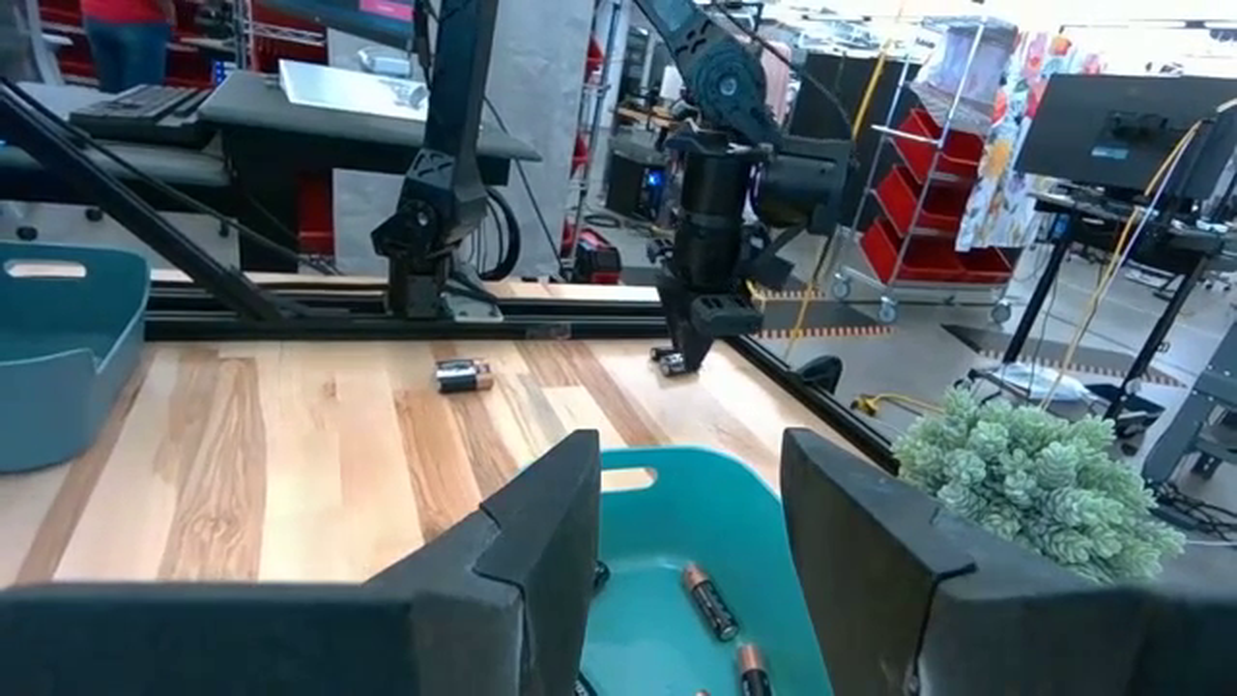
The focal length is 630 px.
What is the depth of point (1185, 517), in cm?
235.6
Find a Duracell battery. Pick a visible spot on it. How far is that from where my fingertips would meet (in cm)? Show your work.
Where the fingertips would meet: pixel (686, 458), depth ~ 10.9 cm
Duracell battery: pixel (702, 590), depth ~ 36.8 cm
Ahead = object depth - fingertip depth = 36.8 - 10.9 = 25.9 cm
Right of the fingertips ~ 3.5 cm
Down from the fingertips ~ 12.2 cm
Total distance = sqrt(ahead**2 + right**2 + down**2) = sqrt(25.9**2 + 3.5**2 + 12.2**2) = 28.8 cm
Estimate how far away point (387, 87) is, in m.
1.14
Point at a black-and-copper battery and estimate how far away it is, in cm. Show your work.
Pixel: (460, 376)
Edges: (435, 377), (491, 377)
Size in pixels = 491 - 435 = 56 px
Physical size ~ 4.9 cm
Depth = focal length * physical size / size in pixels = 630 * 4.9 / 56 = 55.1 cm
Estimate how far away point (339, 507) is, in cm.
39.3
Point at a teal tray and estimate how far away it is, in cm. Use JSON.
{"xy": [702, 521], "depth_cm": 38.7}
